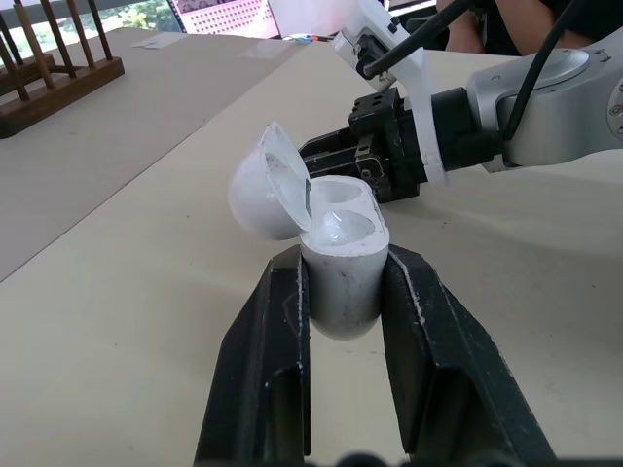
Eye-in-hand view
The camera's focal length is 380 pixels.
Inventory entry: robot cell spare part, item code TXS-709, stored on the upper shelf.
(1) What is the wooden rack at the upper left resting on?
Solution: The table
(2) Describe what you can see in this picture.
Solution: Black gripper fingers hold a small white case with its lid open above a pale table, with another robot arm reaching in from the right and a wooden rack at the upper left.
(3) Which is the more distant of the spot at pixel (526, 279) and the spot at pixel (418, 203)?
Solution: The spot at pixel (418, 203)
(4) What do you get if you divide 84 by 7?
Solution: Dividing 84 by 7 gives 12.
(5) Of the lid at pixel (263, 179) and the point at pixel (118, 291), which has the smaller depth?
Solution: The lid
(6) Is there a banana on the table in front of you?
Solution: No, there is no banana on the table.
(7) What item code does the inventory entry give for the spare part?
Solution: TXS-709
